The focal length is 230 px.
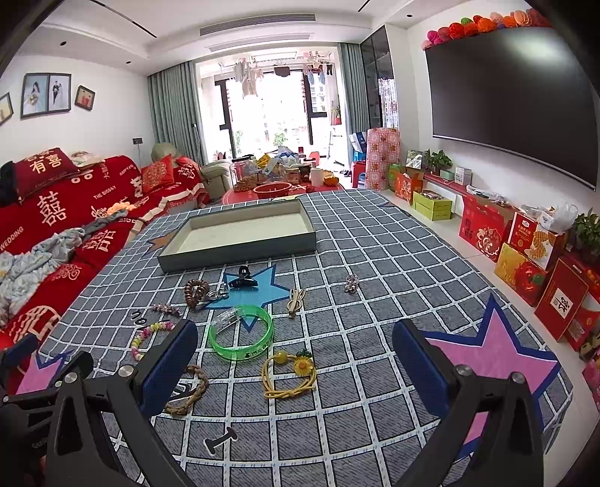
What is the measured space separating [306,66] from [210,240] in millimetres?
4627

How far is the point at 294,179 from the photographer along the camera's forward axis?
1.351 meters

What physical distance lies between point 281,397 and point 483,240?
5.570ft

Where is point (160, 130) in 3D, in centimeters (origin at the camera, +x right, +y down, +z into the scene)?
(-210.1, -198.9, 280.0)

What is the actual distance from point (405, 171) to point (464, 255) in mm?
1446

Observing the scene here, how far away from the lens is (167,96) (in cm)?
254.6

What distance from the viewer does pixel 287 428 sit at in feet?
0.487

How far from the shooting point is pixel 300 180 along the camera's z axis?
1.384 m

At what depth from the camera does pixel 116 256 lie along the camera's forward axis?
477 millimetres

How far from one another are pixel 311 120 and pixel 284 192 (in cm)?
416.8

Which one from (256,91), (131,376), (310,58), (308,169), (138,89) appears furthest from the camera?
(256,91)

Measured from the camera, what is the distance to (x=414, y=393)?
15.6 cm

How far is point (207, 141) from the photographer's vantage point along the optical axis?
10.840 feet

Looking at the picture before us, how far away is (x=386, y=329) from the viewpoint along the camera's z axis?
0.228m

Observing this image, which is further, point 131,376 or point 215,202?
point 215,202

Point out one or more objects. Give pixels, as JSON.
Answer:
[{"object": "pink-yellow bead bracelet", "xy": [147, 333]}, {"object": "brown bead bracelet", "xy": [195, 292]}, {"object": "brown braided band", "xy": [189, 391]}, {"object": "wall television", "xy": [513, 97]}, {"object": "yellow flower hair tie", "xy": [288, 372]}, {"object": "grey shallow box", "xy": [240, 243]}]

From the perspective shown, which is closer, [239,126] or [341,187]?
[341,187]

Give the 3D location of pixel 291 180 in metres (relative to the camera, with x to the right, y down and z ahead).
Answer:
(-0.011, -0.462, 1.351)
